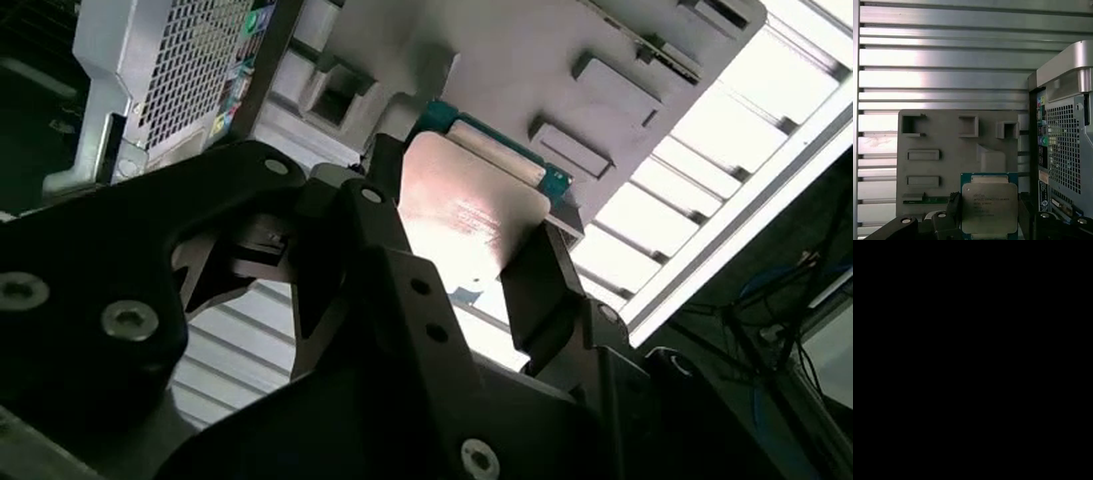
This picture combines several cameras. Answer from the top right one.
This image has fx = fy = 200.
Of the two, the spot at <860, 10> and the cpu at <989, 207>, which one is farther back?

the spot at <860, 10>

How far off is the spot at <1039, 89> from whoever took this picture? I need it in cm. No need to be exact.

approximately 34 cm

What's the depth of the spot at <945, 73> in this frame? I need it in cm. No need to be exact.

approximately 37 cm

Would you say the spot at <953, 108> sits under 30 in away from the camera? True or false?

true

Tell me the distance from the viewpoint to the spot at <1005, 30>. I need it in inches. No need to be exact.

approximately 15 in

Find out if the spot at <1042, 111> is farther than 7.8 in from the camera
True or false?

true

